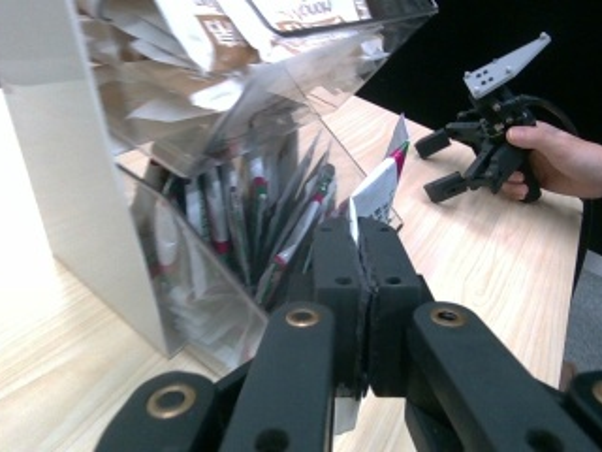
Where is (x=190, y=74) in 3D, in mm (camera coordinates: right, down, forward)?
(-38, -53, 143)

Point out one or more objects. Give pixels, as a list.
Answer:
- small white packet (382, 185)

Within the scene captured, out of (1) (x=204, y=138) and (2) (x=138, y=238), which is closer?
(1) (x=204, y=138)

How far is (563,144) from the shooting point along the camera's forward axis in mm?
390

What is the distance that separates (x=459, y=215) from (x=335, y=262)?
374 millimetres

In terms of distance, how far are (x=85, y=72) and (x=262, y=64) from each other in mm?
76

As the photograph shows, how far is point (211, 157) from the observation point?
0.565ft

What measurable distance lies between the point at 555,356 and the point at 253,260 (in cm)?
25.0

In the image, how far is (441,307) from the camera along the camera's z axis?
73 millimetres

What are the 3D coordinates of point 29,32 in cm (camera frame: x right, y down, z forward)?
(-11.2, -7.9, 17.0)

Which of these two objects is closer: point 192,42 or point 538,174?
point 192,42

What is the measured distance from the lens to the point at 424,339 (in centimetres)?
6.5

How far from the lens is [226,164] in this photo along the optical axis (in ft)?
0.710

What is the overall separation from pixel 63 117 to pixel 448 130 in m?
0.418

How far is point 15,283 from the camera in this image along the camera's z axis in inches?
10.52

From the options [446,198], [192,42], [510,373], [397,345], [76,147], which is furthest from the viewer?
[446,198]

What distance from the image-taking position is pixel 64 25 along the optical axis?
151mm

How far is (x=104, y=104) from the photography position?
171 mm
